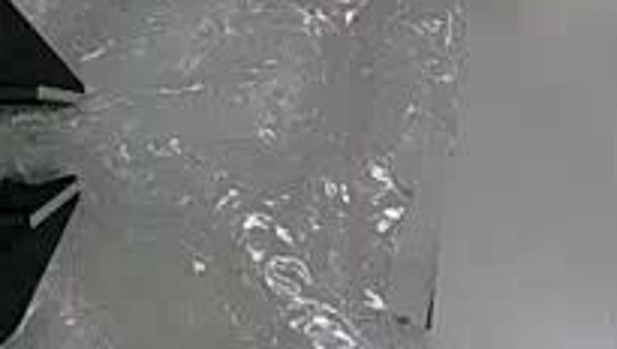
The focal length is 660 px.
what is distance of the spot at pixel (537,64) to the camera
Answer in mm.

Roughly 301 millimetres.

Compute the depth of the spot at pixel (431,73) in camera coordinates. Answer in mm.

Roughly 262 millimetres.

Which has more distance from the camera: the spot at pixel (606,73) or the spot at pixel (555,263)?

The spot at pixel (606,73).

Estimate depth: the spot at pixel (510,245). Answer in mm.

Roughly 271 millimetres.

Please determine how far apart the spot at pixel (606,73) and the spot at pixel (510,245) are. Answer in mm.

Roughly 125 millimetres.

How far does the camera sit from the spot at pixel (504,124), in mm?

Roughly 281 millimetres.

